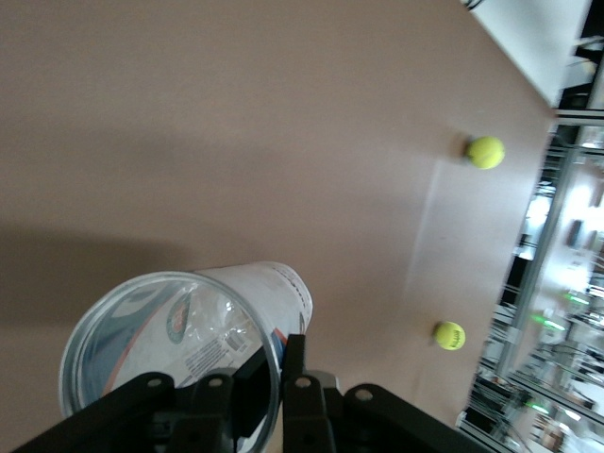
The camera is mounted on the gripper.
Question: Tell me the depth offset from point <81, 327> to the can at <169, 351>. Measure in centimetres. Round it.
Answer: I'd say 5 cm.

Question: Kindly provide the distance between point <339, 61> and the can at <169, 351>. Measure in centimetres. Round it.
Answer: It's about 38 cm.

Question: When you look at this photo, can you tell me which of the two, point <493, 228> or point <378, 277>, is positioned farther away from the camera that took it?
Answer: It would be point <493, 228>.

